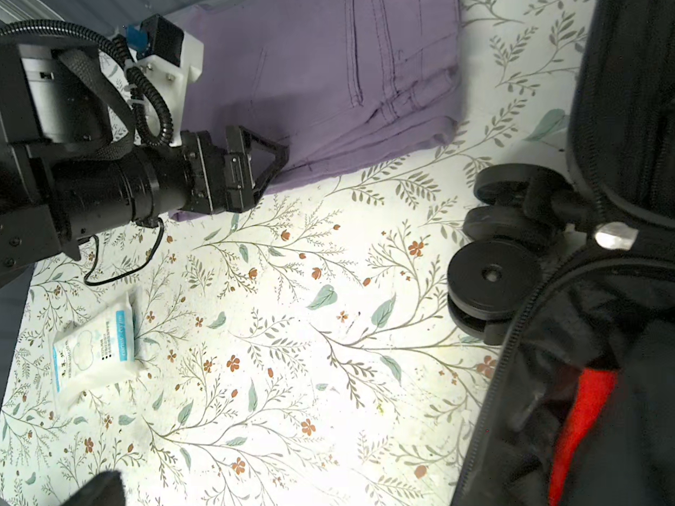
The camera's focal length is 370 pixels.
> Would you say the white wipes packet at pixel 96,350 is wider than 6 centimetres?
yes
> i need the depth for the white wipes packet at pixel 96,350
~456 millimetres
